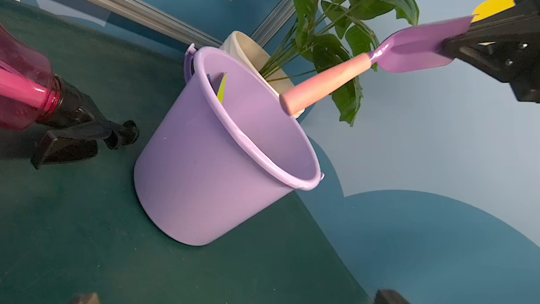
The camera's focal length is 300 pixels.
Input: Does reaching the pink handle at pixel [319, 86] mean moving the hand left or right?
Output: For alignment with the pink handle at pixel [319, 86], the direction of travel is right.
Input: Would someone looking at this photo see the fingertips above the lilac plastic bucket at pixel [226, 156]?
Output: No.
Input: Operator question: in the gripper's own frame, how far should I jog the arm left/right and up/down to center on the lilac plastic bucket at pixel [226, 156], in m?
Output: To line the gripper up with the lilac plastic bucket at pixel [226, 156] in its own frame, it should move 0.010 m to the left and 0.071 m down.
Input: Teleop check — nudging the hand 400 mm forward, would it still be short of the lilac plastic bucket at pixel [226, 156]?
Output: No
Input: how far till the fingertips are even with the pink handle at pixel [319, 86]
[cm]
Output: Moving straight along its axis, the tool tip reaches the level of the pink handle at pixel [319, 86] after 21.0 cm.
